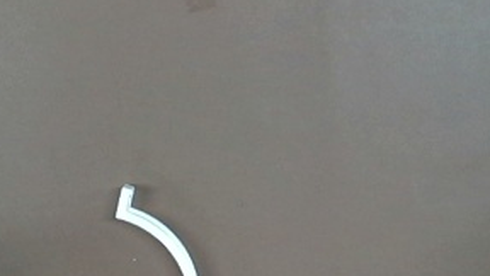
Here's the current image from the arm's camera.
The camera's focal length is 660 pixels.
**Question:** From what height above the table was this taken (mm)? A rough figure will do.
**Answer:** 538 mm

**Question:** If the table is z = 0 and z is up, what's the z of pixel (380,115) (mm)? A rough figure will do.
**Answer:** 0 mm

